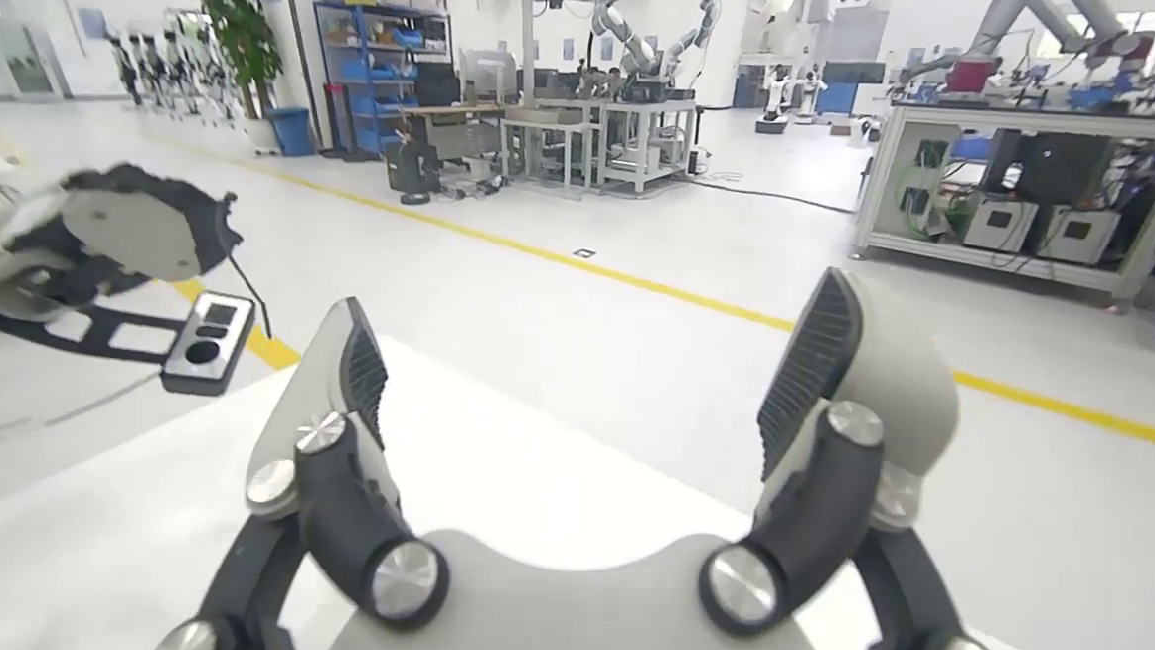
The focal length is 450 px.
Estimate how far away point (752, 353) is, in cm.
185.4
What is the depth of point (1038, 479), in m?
1.270
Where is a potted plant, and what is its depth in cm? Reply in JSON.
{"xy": [237, 16], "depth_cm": 437.5}
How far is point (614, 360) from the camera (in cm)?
180.3
